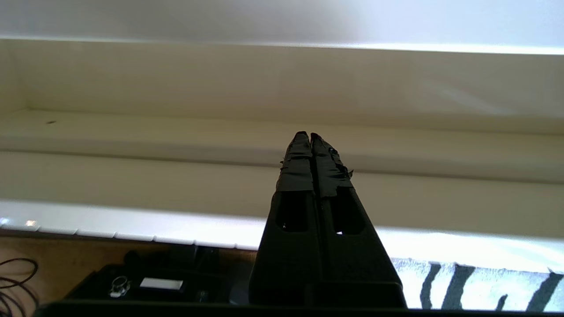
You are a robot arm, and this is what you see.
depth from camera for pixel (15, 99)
0.512 meters.

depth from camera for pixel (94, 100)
0.503 meters.

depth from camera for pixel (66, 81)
0.490 meters.

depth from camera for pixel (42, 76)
0.487 meters.

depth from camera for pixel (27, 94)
0.520 meters.

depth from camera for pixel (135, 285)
0.480 meters.

